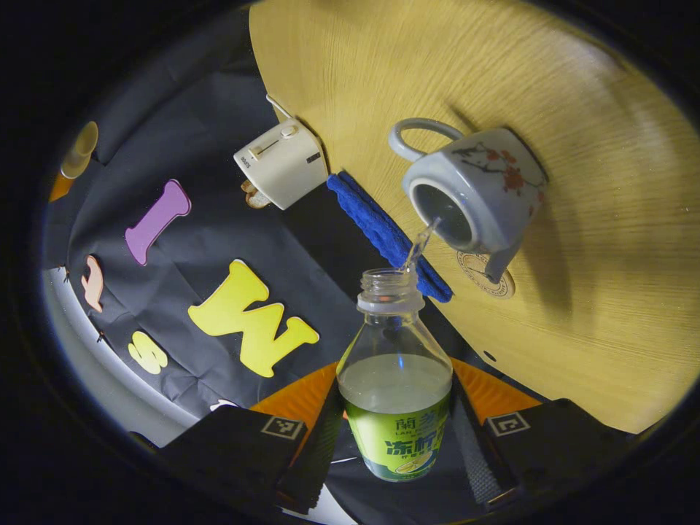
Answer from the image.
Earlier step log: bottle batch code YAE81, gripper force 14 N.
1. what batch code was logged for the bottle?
YAE81
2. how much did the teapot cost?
Can't tell its price from a photo.
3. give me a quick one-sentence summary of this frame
A gripper's wide-angle view shows a plastic bottle with a green label held between its jaws while liquid flows into it from a floral teapot, with a toaster, a blue cloth and colorful letters nearby.
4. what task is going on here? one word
Pouring
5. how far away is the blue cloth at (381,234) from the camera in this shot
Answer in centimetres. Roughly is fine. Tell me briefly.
Maybe 41 cm.
